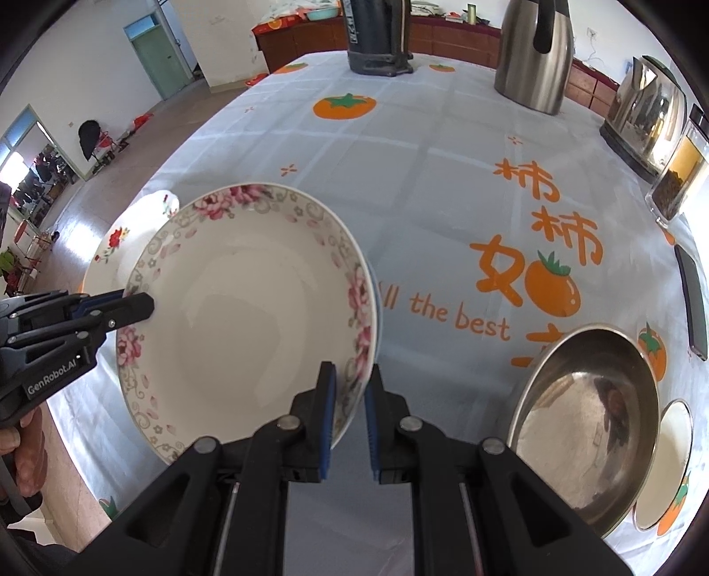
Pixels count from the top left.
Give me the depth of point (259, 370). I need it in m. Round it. It's about 0.15 metres away.
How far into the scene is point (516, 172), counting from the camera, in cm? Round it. Maybe 22 centimetres.
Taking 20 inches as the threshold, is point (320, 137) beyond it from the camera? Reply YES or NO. NO
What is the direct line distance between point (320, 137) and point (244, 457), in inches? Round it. Estimated: 13 inches.
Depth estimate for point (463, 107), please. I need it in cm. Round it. The camera is 28 centimetres from point (463, 107).
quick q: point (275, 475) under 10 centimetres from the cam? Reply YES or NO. YES
